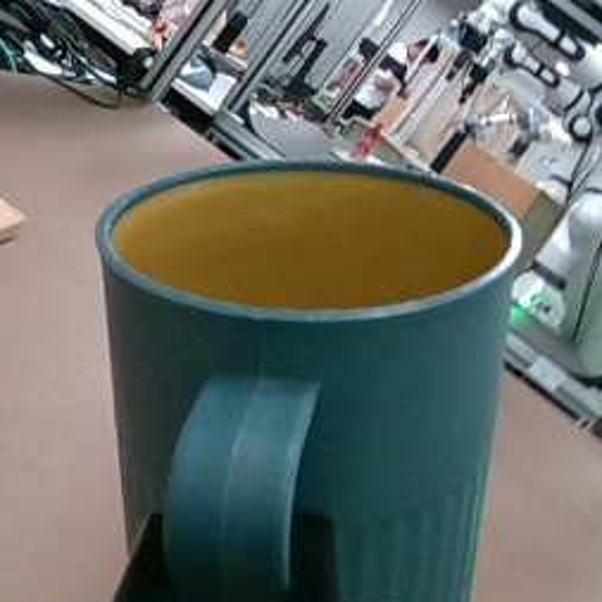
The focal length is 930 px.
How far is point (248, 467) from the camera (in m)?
0.124
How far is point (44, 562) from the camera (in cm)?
39.8
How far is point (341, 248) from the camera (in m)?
0.204
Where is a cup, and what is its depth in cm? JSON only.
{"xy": [293, 358], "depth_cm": 13.6}
